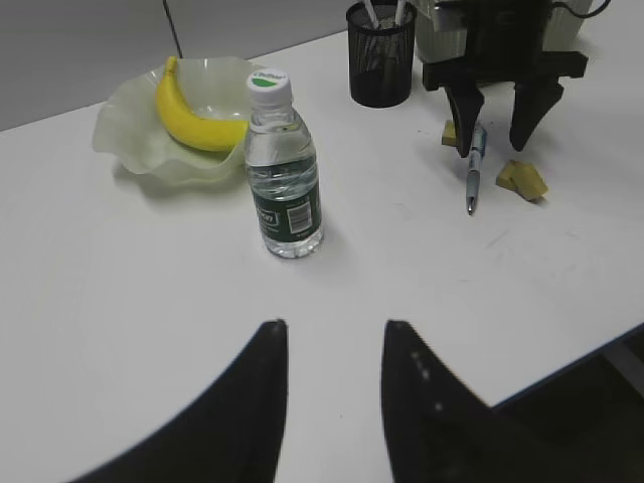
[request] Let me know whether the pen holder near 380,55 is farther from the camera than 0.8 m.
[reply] nope
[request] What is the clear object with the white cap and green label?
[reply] A water bottle
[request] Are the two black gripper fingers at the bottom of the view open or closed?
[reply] Open
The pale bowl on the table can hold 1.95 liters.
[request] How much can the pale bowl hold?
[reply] The pale bowl can hold 1.95 liters.
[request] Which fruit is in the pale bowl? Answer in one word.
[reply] Banana
